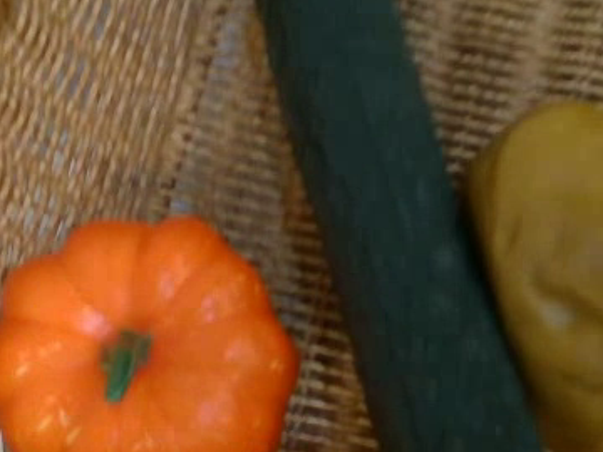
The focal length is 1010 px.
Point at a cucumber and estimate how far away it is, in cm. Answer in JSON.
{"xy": [392, 241], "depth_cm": 24.0}
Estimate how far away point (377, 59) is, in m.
0.26
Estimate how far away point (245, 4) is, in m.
0.32
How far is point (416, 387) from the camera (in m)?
0.23
